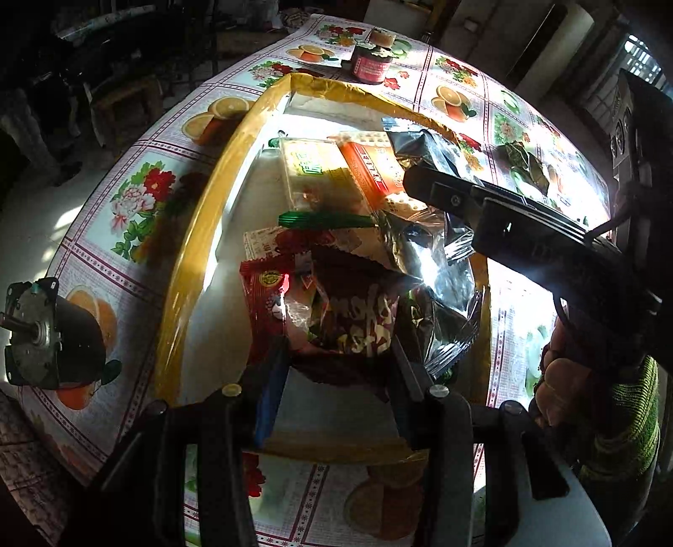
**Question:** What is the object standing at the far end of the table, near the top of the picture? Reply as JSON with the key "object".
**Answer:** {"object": "jar with a red label"}

**Question:** i need the depth for the spot at (287, 78)
(in mm) Number only.
**Answer:** 188

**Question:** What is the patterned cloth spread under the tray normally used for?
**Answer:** It is a tablecloth, normally used to cover and protect a table.

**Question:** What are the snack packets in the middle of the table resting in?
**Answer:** The snack packets are resting in a shallow tray with a yellow-brown rim.

**Question:** Pick the nearer of the point at (526, 164) and the dark red snack packet at (358, 312).
**Answer:** dark red snack packet

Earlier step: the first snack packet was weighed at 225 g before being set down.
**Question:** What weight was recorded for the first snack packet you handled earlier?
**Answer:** The first snack packet was recorded at 225 g.

**Question:** Give me the range from the camera to the spot at (437, 319). (in mm) Number only.
**Answer:** 128

